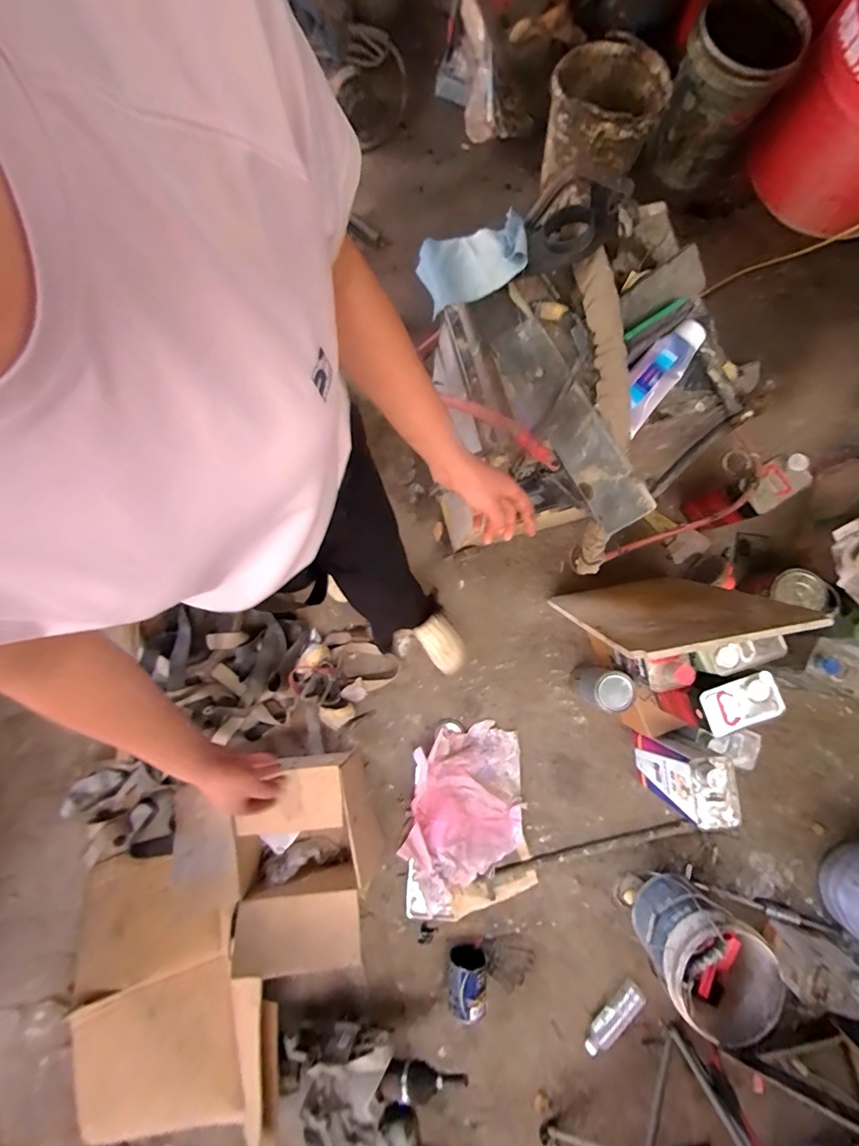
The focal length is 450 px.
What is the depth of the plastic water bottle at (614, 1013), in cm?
119.8
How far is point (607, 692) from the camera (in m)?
1.204
